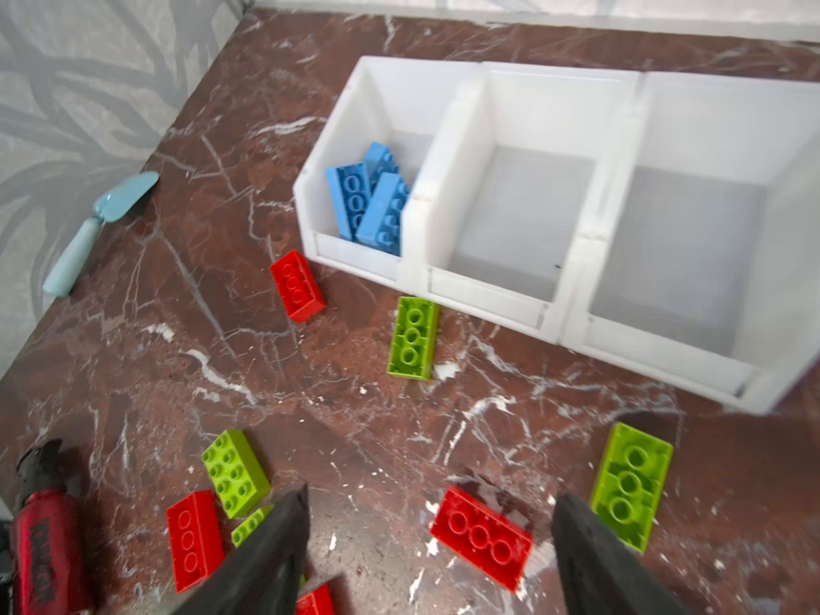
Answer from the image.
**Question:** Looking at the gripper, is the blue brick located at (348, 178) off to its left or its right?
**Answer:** left

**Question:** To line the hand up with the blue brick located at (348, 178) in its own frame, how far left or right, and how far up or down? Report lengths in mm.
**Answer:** 65mm to the left, 47mm up

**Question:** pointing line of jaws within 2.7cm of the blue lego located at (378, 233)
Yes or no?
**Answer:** no

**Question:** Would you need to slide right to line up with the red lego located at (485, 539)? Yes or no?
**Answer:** yes

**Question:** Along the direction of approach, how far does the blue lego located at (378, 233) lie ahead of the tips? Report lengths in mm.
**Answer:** ~237mm

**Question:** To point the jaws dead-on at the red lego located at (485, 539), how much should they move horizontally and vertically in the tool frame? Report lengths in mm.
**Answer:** 43mm to the right, 151mm down

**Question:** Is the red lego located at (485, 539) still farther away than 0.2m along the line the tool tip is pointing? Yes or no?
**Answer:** no

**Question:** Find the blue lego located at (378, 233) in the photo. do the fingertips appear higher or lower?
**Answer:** lower

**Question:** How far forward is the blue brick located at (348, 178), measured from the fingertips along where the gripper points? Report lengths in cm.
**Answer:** ~26.3cm

